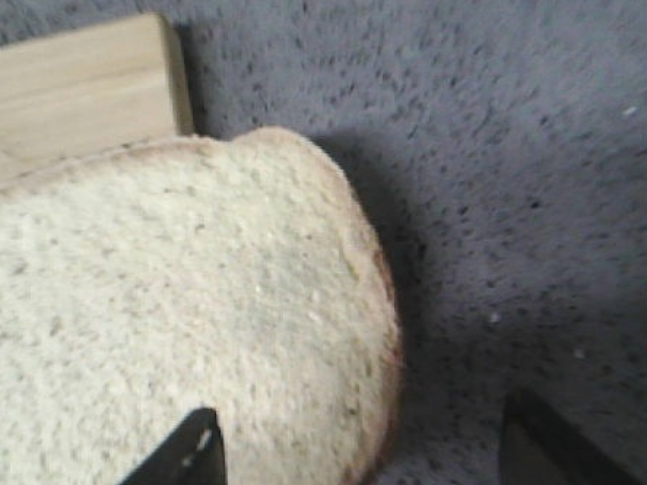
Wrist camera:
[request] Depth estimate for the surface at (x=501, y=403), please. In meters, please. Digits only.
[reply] 0.203
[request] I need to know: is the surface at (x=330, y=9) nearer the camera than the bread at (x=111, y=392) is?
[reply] nope
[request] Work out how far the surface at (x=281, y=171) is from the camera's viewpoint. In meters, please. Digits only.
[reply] 0.194
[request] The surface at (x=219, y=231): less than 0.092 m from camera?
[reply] nope
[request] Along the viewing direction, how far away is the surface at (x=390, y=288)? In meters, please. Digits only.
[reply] 0.185
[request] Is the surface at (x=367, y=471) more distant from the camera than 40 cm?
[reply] nope
